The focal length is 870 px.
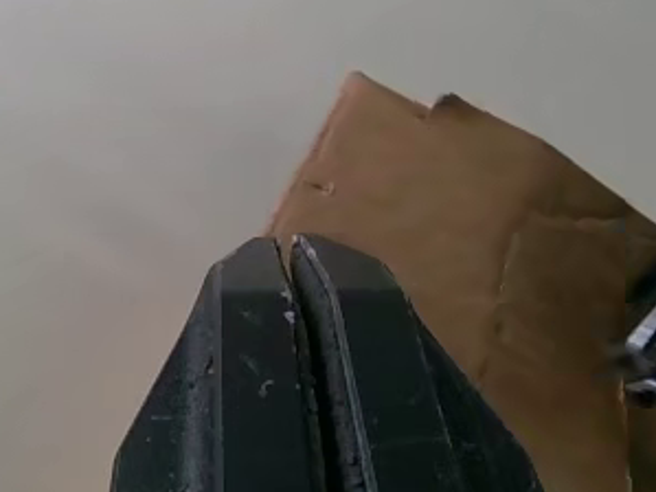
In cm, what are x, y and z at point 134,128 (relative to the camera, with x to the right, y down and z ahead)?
(-5.0, -3.1, 22.2)

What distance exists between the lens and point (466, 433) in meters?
0.068

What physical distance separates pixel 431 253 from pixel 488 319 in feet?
0.047

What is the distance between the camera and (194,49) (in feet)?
0.844

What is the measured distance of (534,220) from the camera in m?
0.130

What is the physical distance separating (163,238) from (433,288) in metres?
0.093

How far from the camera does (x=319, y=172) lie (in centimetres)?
13.7

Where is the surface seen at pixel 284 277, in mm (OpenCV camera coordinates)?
(-4, 3, 85)

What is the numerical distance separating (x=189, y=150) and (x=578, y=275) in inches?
4.90

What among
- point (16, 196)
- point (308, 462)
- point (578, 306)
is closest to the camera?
point (308, 462)

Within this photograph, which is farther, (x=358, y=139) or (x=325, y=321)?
(x=358, y=139)

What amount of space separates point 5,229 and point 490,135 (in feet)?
0.333

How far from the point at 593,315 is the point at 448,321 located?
0.068ft

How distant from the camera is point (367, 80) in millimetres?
149

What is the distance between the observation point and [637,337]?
0.112 meters

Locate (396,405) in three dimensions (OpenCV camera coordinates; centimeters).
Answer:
(0.5, 1.2, 6.7)

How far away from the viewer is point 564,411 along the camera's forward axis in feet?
0.369

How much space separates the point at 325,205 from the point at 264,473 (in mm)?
76

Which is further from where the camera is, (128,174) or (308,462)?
(128,174)

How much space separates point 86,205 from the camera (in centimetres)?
19.5

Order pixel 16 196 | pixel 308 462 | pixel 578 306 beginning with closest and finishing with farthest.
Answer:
pixel 308 462, pixel 578 306, pixel 16 196

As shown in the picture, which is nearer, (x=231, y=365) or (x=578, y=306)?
(x=231, y=365)

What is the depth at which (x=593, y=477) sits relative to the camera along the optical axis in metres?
0.110
